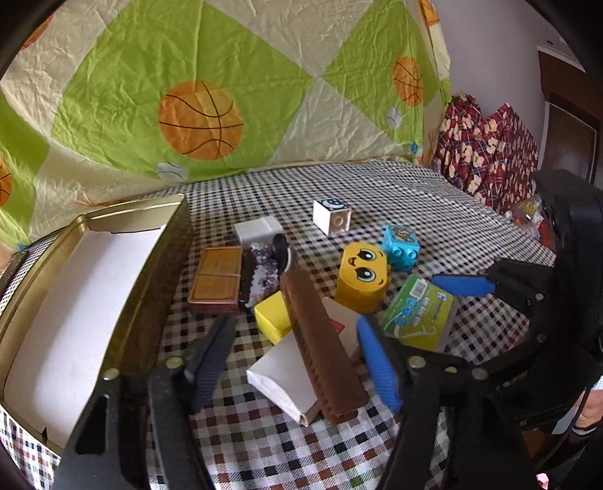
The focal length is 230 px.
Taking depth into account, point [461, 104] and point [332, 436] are 40.6 in apart.
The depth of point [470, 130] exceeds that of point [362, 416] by 17.9 in.
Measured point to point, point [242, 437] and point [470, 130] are 39.4 in apart.
